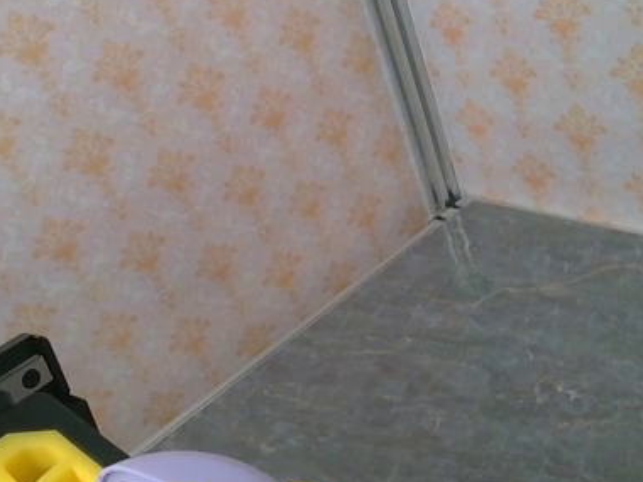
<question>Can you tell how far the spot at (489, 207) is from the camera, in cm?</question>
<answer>roughly 85.7 cm</answer>
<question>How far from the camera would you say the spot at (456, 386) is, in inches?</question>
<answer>roughly 24.1 in</answer>
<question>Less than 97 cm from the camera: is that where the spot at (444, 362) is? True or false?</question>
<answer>true</answer>
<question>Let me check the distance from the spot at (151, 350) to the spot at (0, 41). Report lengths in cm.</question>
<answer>roughly 36.7 cm</answer>
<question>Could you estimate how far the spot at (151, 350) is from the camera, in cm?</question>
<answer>roughly 75.2 cm</answer>
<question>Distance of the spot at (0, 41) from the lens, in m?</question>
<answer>roughly 0.594 m</answer>
